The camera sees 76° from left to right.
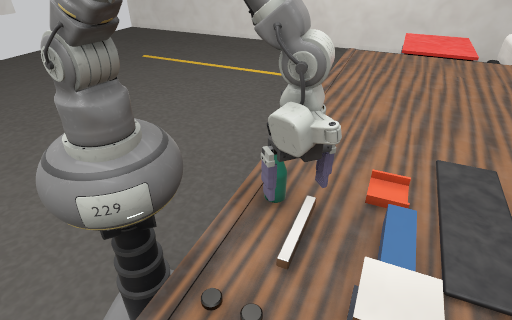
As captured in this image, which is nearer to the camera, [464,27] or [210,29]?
[464,27]

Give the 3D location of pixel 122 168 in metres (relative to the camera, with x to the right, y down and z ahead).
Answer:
(-0.283, 0.018, 0.694)

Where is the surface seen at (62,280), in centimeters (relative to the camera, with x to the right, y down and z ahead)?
(-97.0, 60.4, 164.0)

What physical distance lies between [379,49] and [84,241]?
5.18 metres

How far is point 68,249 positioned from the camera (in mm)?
1810

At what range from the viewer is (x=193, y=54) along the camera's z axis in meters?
5.23

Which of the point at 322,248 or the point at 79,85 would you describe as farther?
the point at 322,248

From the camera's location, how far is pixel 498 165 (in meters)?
0.99

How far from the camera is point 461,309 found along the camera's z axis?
0.59 metres

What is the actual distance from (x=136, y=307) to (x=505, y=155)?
125.2 centimetres

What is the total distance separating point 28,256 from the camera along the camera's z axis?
1.77m

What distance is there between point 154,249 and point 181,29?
21.464ft

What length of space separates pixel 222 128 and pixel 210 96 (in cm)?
82.2

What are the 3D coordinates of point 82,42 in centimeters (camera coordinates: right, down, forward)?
(-31.0, -21.0, 58.5)

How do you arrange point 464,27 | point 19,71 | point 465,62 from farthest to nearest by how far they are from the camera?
point 464,27
point 19,71
point 465,62

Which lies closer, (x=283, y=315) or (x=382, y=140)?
(x=283, y=315)

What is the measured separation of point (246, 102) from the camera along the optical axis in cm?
357.6

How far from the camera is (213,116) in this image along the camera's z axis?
327.1 cm

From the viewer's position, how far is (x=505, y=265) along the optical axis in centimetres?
65.5

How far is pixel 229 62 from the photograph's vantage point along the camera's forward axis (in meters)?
4.86

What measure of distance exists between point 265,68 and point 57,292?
3.76m

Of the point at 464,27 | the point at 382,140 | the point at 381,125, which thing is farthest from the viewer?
the point at 464,27

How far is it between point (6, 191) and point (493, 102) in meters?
2.89
